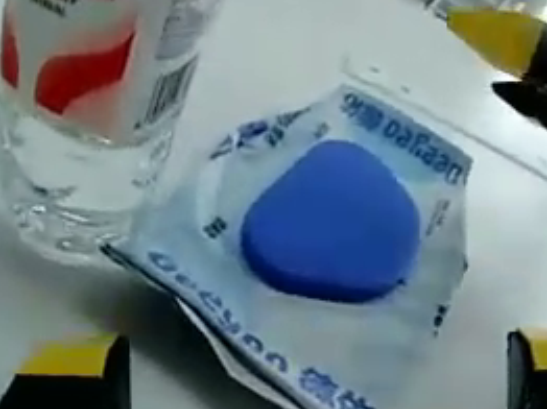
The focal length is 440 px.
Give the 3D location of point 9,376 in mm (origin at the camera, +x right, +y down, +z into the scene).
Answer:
(-78, 53, 106)

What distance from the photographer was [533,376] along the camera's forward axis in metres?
0.081

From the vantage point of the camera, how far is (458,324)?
0.199 m

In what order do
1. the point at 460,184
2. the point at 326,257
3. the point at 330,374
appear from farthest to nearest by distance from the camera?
the point at 460,184 > the point at 326,257 > the point at 330,374

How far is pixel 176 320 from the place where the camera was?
147mm

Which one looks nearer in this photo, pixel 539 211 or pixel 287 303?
pixel 287 303

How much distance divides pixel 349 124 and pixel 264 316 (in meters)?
0.148

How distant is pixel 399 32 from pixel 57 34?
0.578 meters

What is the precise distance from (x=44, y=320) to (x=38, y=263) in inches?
0.87

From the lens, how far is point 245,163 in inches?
8.24

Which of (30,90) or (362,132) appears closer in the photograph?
(30,90)

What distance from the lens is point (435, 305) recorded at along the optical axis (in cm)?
18.5

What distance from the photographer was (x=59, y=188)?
11.5 centimetres

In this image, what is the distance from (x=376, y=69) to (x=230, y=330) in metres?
0.346

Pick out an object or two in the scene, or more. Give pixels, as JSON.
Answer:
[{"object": "clear water bottle", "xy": [120, 5]}]

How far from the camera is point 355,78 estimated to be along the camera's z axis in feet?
1.219

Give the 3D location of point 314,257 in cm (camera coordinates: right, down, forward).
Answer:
(1.6, 2.2, 17.7)

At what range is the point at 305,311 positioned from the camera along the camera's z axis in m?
0.168
